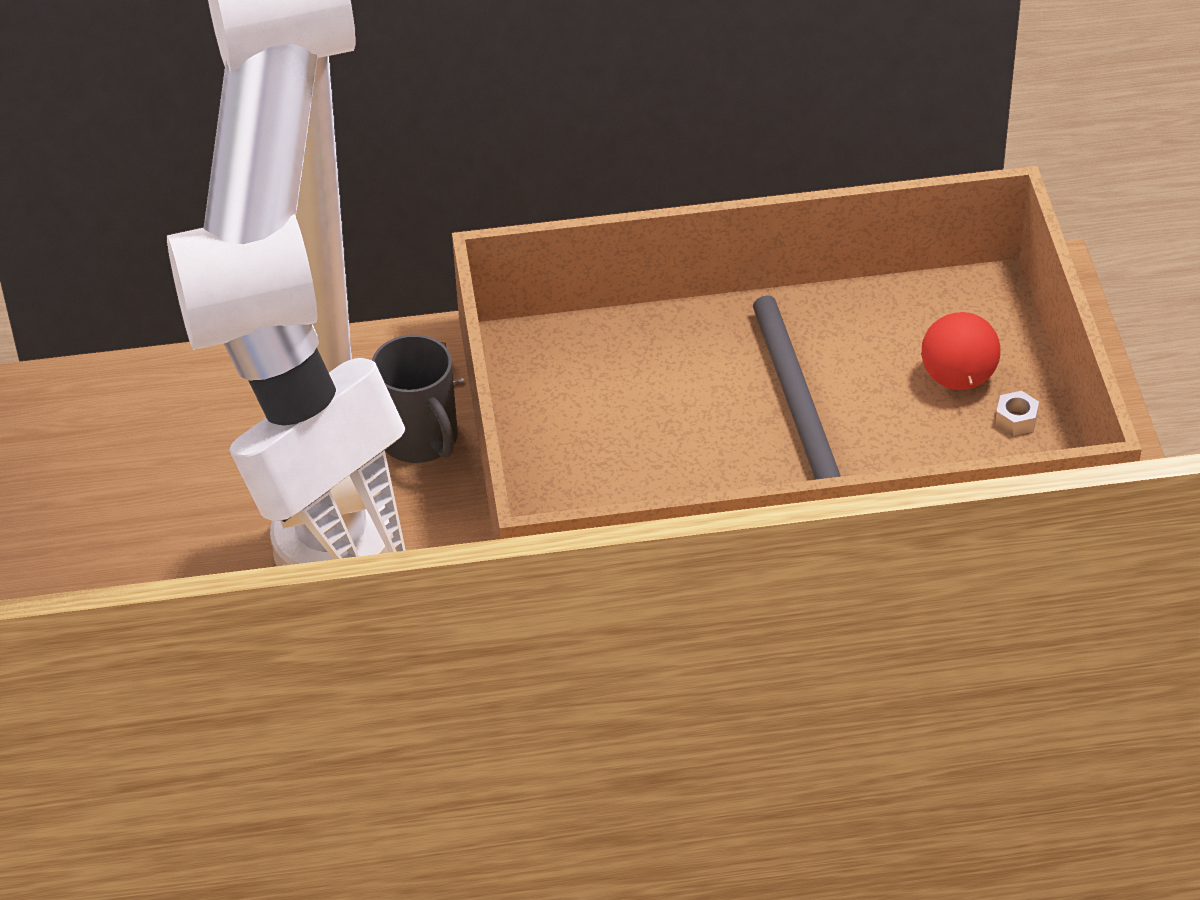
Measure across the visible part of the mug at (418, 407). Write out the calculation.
Actual size: about 12.5 cm
Endpoints: (408, 335), (426, 461)
Size in pixels = sqrt((426 - 408)^2 + (461 - 335)^2) = 127 px
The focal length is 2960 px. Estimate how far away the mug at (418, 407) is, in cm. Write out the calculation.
Distance from the camera = focal length * actual size / size in pixels = 2960 * 12.5 / 127 = 291.3 cm
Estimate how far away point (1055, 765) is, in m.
2.60
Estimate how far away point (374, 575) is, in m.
2.29
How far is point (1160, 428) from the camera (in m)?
3.87
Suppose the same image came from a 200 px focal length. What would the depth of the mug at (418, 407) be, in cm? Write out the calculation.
Distance from the camera = focal length * actual size / size in pixels = 200 * 12.5 / 127 = 19.7 cm
